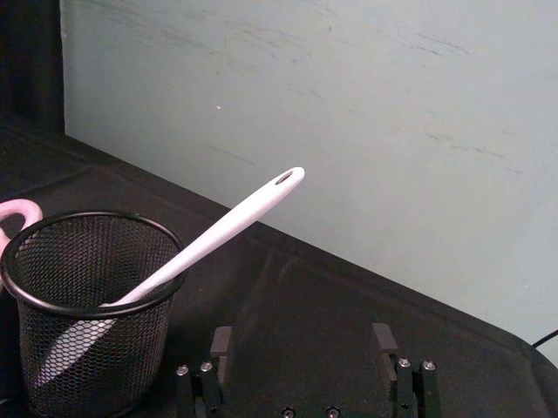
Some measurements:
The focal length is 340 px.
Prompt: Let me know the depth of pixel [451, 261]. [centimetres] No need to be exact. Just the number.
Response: 72

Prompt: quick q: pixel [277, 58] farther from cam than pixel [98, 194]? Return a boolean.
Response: True

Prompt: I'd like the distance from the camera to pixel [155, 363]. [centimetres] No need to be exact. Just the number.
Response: 21

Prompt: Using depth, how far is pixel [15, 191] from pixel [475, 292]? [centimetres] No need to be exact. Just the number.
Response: 82

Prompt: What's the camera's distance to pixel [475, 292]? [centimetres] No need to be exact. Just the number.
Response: 73

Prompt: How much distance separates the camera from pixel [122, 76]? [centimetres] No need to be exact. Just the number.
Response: 78

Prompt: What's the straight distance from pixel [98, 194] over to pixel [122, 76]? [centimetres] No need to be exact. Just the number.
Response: 50

